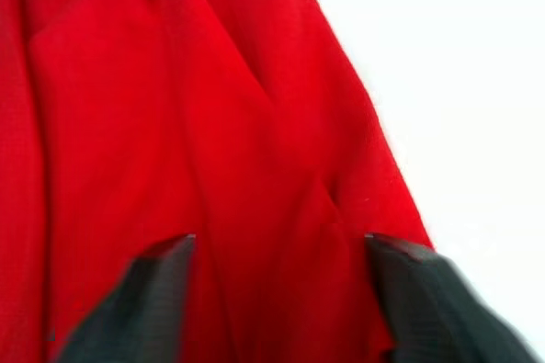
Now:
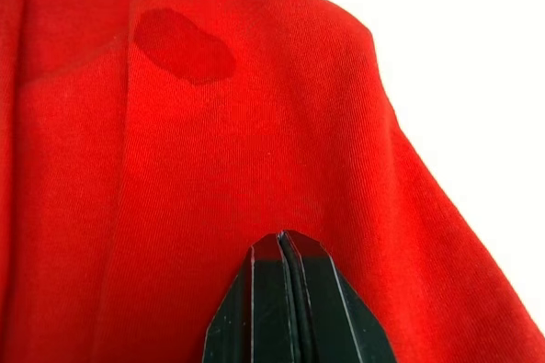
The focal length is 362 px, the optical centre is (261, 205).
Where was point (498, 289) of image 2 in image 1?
[375, 151]
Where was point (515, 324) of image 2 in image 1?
[378, 173]
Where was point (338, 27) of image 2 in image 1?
out of view
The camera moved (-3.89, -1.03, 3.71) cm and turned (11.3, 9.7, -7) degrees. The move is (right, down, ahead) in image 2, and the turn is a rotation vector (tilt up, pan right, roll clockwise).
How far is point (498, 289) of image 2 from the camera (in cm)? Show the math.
In image 1: (375, 151)
Lens distortion: small
Without the rotation = (375, 151) rotated by (-11.3, -9.7, 7) degrees = (311, 233)
Disparity in x = 311 − 498 = -187 px
Pixels from centre = 311 − 261 = 50 px
Depth = (focal length × move right − pixels from centre × move ahead) / disparity = (362 × (-3.89) − 50 × 3.71) / (-187) = (-1408.18 − 185.5) / (-187) = -1593.68 / (-187) = 8.5 cm
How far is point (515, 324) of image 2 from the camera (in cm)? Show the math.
In image 1: (378, 173)
Lens distortion: small
Without the rotation = (378, 173) rotated by (-11.3, -9.7, 7) degrees = (312, 255)
Disparity in x = 312 − 515 = -203 px
Pixels from centre = 312 − 261 = 51 px
Depth = (focal length × move right − pixels from centre × move ahead) / disparity = (362 × (-3.89) − 51 × 3.71) / (-203) = (-1408.18 − 189.21) / (-203) = -1597.39 / (-203) = 7.9 cm
